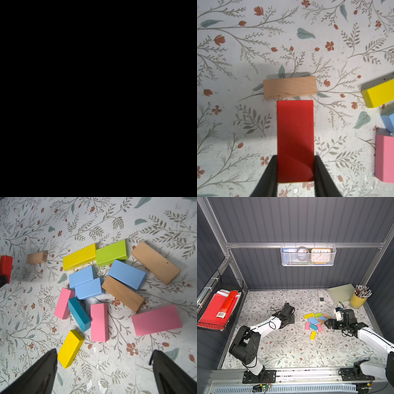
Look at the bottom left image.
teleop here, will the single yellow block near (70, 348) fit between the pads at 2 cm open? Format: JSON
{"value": false}
